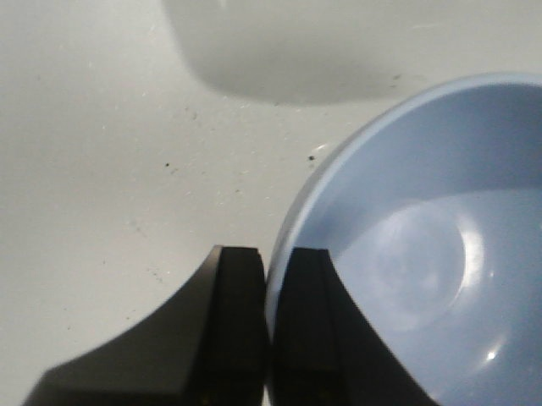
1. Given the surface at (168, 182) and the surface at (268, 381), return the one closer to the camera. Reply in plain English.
It's the surface at (268, 381).
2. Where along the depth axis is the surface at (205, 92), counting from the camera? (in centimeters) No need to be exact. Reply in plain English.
Maybe 22 centimetres.
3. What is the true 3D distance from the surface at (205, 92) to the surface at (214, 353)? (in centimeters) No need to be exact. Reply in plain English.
About 17 centimetres apart.
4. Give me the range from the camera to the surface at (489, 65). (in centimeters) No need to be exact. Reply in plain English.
Around 21 centimetres.
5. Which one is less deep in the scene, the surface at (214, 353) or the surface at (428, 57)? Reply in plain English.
The surface at (214, 353) is closer.
